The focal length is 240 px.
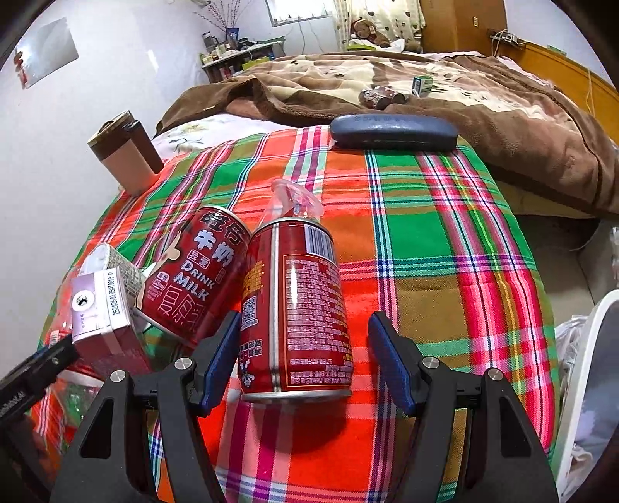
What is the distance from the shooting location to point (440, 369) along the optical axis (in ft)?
0.219

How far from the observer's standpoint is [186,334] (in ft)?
0.372

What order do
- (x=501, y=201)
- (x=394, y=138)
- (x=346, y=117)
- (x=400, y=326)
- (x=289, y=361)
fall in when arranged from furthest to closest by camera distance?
(x=346, y=117)
(x=394, y=138)
(x=501, y=201)
(x=400, y=326)
(x=289, y=361)

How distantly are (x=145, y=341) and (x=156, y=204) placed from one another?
7.52 inches

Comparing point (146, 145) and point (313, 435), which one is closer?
point (313, 435)

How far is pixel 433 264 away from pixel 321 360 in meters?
0.099

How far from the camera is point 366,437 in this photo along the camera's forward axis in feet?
0.291

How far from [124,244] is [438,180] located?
0.349m

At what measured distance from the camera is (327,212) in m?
0.184

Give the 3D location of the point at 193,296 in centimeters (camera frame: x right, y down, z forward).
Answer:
(-6.0, 2.2, 11.9)

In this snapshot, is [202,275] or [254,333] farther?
[202,275]

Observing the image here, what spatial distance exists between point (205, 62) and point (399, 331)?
2543mm

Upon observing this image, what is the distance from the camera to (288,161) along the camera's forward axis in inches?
9.77

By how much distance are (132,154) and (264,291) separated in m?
0.335

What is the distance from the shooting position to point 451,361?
100mm

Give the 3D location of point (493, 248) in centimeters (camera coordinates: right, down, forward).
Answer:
(13.5, -0.5, 12.9)

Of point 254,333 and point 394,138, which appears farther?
point 394,138

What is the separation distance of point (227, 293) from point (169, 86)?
6.489 ft

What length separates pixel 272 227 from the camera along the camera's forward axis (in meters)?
0.116

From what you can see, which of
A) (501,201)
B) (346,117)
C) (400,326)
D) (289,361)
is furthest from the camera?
(346,117)

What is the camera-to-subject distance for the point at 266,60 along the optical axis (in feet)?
5.152

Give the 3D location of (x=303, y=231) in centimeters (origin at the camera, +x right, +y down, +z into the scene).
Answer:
(0.0, -1.2, 11.4)

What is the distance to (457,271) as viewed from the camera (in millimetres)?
128
